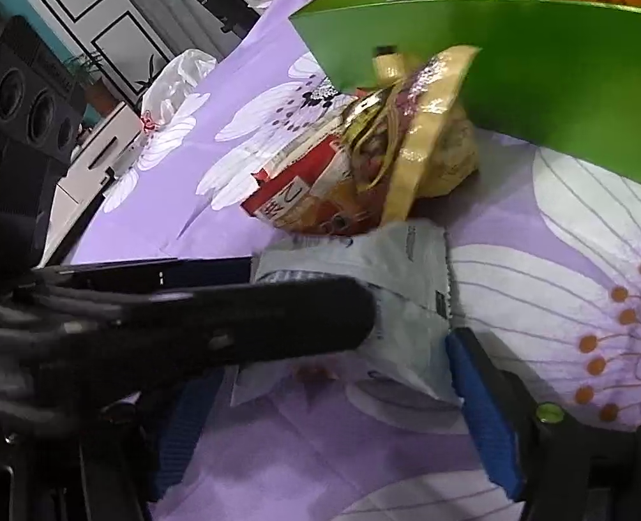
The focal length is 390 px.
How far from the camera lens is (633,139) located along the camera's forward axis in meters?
0.10

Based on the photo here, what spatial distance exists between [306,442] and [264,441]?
0.02m

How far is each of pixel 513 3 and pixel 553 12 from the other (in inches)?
0.60

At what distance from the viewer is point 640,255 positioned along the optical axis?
0.10 m

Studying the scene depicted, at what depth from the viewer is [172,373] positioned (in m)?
0.07

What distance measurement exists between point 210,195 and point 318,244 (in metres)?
0.19

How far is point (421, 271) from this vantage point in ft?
0.40

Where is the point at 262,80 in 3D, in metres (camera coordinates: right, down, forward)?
(-0.065, -0.194, 0.389)

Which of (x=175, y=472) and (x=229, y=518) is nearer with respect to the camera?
(x=175, y=472)

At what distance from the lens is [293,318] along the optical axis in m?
0.08

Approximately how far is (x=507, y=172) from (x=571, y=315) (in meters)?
0.07

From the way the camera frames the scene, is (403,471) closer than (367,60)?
Yes

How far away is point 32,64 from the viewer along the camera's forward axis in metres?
0.09

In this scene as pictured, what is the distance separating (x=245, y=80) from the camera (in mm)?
416

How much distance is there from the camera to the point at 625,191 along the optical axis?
10.9cm

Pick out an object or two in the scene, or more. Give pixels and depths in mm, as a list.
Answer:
- brown-gold snack bag [400, 124]: 125 mm
- barcode [400, 303]: 107 mm
- green box [560, 73]: 104 mm
- white cabinet [94, 163]: 1811 mm

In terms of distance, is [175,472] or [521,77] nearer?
[175,472]

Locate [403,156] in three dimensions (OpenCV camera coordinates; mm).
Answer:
(27, -34, 123)
